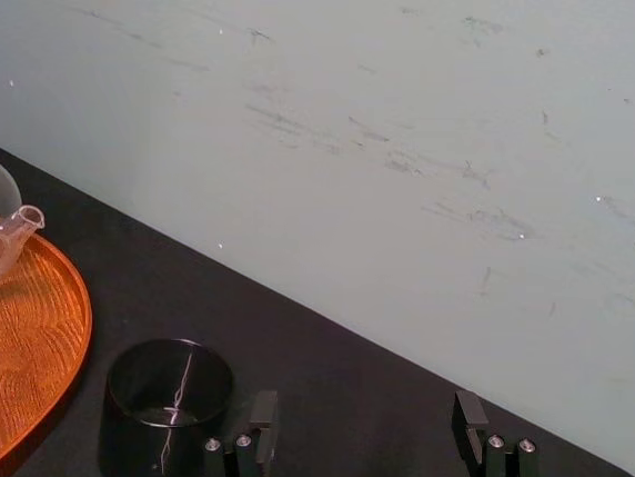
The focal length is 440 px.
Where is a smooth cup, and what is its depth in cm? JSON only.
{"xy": [169, 386], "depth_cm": 27.0}
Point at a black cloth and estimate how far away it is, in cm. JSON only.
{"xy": [364, 414], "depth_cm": 34.2}
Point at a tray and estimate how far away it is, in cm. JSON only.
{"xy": [41, 300], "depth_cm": 31.7}
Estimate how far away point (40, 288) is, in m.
0.328
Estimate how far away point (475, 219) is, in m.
0.373
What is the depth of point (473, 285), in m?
0.392
